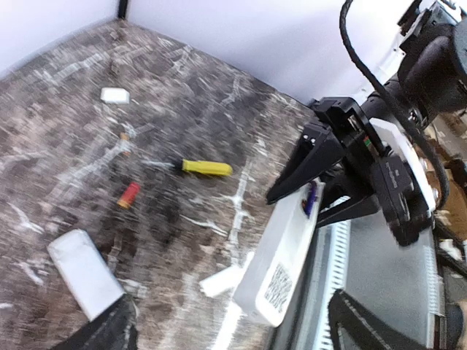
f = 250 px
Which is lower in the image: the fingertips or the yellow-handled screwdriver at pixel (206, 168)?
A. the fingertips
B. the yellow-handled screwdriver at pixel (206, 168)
A

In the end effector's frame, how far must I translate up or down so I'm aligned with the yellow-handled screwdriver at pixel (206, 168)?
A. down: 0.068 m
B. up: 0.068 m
A

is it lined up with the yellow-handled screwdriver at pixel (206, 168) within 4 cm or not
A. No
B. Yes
A

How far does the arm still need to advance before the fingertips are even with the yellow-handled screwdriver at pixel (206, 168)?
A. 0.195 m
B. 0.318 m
B

